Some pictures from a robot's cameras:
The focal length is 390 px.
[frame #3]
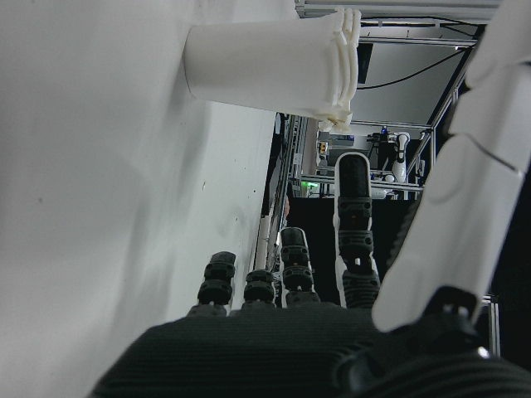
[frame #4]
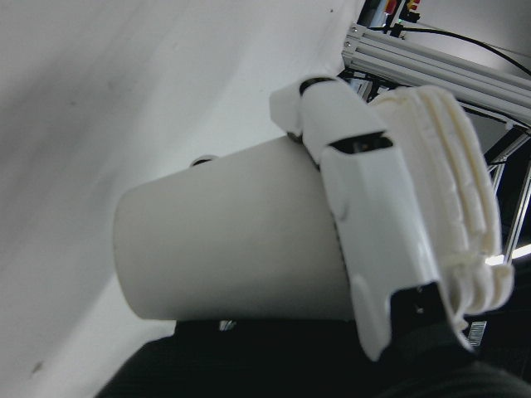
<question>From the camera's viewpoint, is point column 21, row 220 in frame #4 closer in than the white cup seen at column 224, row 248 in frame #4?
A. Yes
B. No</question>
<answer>B</answer>
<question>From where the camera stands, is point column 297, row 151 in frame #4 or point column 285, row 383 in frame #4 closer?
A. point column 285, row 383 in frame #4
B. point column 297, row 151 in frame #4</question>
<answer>A</answer>
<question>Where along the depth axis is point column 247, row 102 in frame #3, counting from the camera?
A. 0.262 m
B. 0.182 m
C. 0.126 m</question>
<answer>A</answer>
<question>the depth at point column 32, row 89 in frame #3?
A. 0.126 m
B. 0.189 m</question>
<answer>A</answer>
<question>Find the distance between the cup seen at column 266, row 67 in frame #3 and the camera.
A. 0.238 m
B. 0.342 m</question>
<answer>A</answer>
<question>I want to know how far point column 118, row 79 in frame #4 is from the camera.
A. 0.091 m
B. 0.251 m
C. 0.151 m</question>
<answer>C</answer>
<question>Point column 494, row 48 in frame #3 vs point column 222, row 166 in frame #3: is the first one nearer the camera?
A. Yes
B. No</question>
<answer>A</answer>
